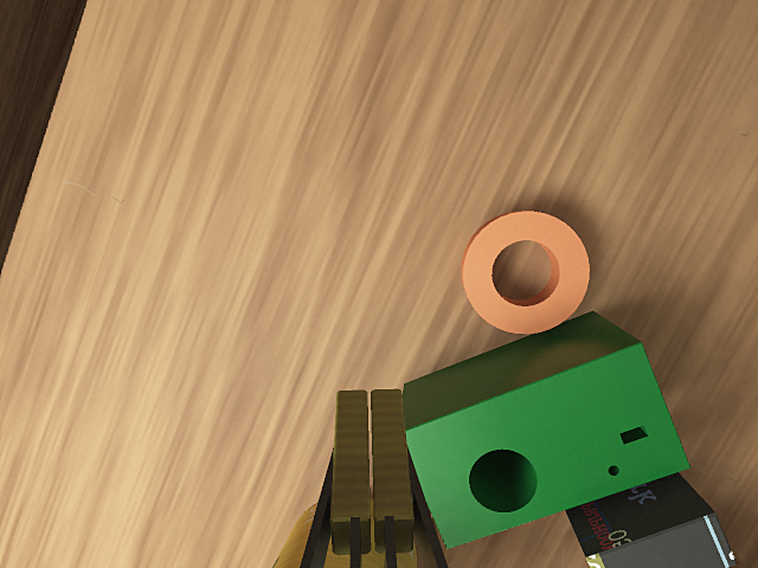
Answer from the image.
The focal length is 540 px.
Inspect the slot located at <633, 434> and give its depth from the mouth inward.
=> about 0.4 inches
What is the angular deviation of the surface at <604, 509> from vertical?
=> about 0 degrees
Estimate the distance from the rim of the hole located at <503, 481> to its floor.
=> about 1.9 inches
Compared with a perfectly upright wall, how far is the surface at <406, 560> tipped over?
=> about 3 degrees
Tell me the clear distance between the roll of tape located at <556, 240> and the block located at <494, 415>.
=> about 0.2 inches
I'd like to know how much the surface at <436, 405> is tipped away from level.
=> about 90 degrees
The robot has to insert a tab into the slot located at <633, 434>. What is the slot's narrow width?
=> about 0.2 inches
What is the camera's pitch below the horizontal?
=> about 80 degrees
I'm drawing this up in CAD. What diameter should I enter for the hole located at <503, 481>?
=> about 1.1 inches
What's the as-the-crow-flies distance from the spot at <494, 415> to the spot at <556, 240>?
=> about 3.5 inches
